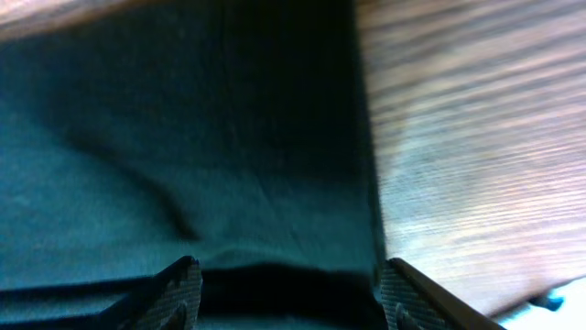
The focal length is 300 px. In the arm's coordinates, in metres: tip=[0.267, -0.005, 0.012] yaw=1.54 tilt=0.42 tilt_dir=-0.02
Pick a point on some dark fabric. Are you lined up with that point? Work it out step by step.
Dark fabric: at (181, 137)
Going straight down, the gripper lands at: (290, 217)
Offset right in the picture ≈ -0.029 m
Offset up in the picture ≈ 0.039 m
Picture right, in the arm's axes = (cos(yaw), sin(yaw)) = (cos(1.54), sin(1.54)) = (0.031, 1.000)
Picture up, in the arm's axes = (-sin(yaw), cos(yaw)) = (-1.000, 0.031)
Move = offset right * picture right + offset up * picture up = -0.029 * (0.031, 1.000) + 0.039 * (-1.000, 0.031) = (-0.040, -0.028) m
Goal = tip + move = (0.267, -0.005) + (-0.040, -0.028) = (0.227, -0.033) m
Distance to move = sqrt((-0.040)^2 + (-0.028)^2) = 0.049 m
Lined up (within 0.02 m)? 0.049 >= 0.02, so no
